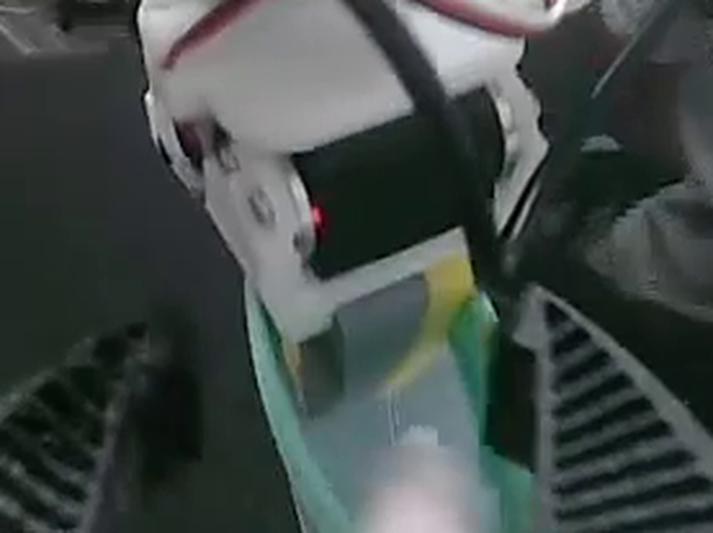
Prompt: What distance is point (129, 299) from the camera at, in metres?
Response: 0.495

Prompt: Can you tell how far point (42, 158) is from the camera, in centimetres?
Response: 57.6

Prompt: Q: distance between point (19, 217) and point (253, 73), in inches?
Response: 14.5

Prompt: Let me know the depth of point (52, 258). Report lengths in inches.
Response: 20.1

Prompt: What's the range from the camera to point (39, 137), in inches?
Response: 23.3

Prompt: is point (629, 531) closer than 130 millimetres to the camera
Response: Yep.

